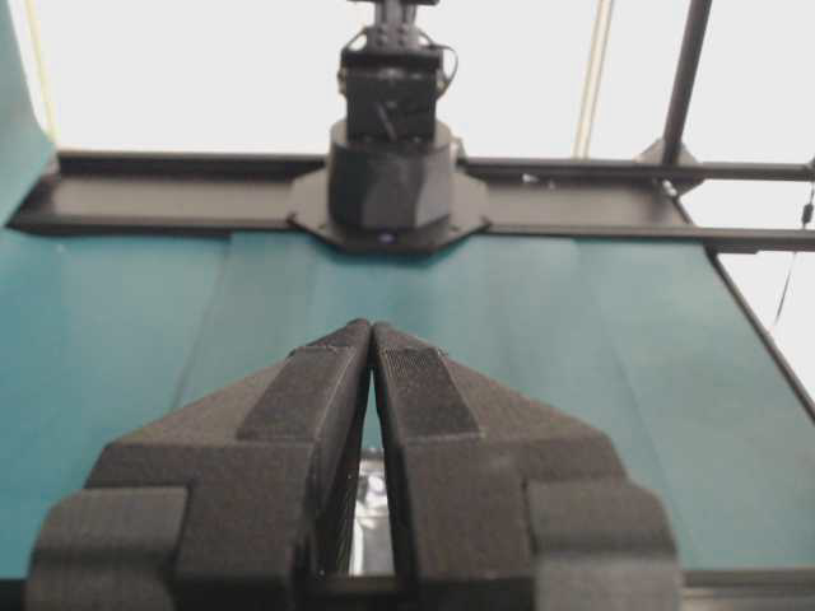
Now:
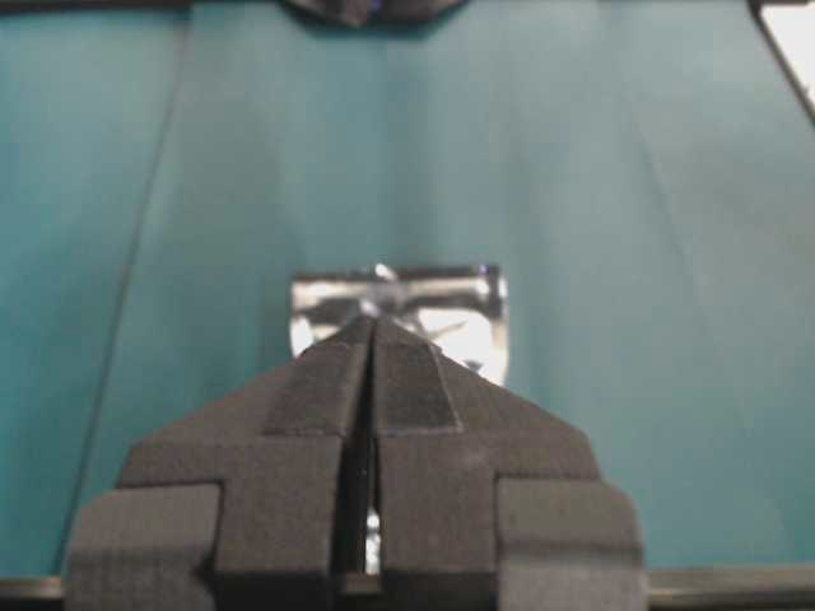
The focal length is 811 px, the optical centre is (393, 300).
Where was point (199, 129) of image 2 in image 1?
[232, 328]
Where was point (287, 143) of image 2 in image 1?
[307, 341]
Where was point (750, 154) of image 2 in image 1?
[711, 367]
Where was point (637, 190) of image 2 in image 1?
[612, 391]
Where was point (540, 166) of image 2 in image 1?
[527, 368]
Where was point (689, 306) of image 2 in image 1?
[660, 487]
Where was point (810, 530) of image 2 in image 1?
out of view
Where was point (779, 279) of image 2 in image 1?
[741, 467]
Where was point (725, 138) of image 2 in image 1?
[688, 353]
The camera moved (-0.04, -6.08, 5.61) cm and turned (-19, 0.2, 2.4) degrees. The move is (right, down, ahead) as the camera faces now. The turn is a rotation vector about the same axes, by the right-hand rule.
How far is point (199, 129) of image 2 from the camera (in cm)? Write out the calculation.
Same point in image 1: (232, 328)
Lens distortion: small
Corrected for the turn = (232, 328) rotated by (19, -0.2, -2.4) degrees = (217, 59)
Parallax in y = 59 - 129 = -70 px
Pixels from centre = 59 - 300 = -241 px
Depth = (focal length · move down - pixels from centre · move ahead) / parallax = (811 · (-6.08) - (-241) · 5.61) / (-70) = (-4930.88 - (-1352.01)) / (-70) = -3578.87 / (-70) = 51.1 cm
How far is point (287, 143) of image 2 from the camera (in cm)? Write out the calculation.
Same point in image 1: (307, 341)
Lens distortion: small
Corrected for the turn = (307, 341) rotated by (19, -0.2, -2.4) degrees = (297, 70)
Parallax in y = 70 - 143 = -73 px
Pixels from centre = 70 - 300 = -230 px
Depth = (focal length · move down - pixels from centre · move ahead) / parallax = (811 · (-6.08) - (-230) · 5.61) / (-73) = (-4930.88 - (-1290.3)) / (-73) = -3640.58 / (-73) = 49.9 cm
